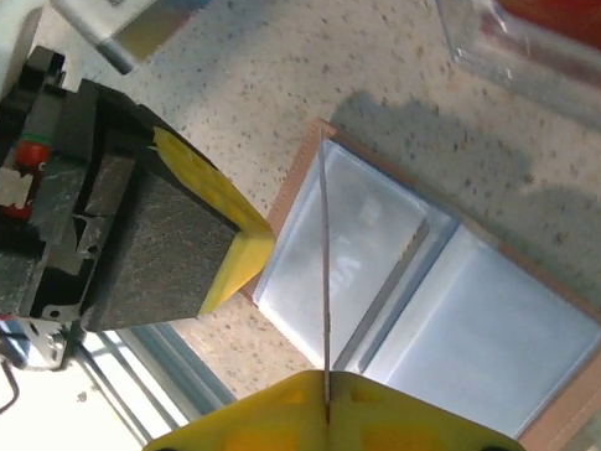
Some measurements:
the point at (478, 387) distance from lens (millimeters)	183
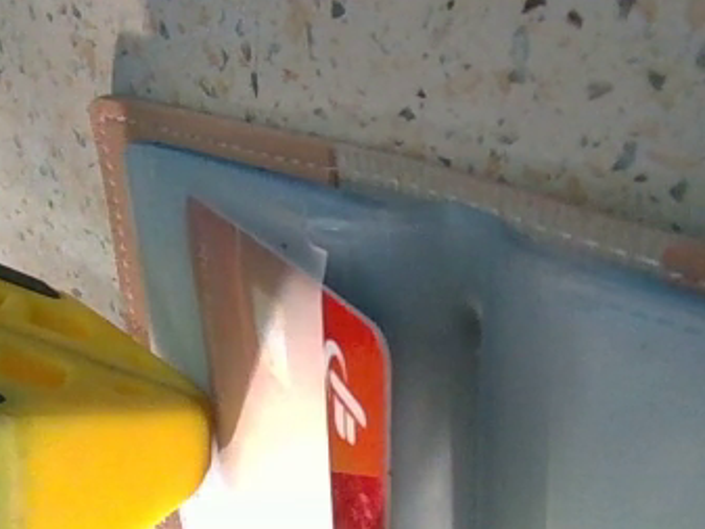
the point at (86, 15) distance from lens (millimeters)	134
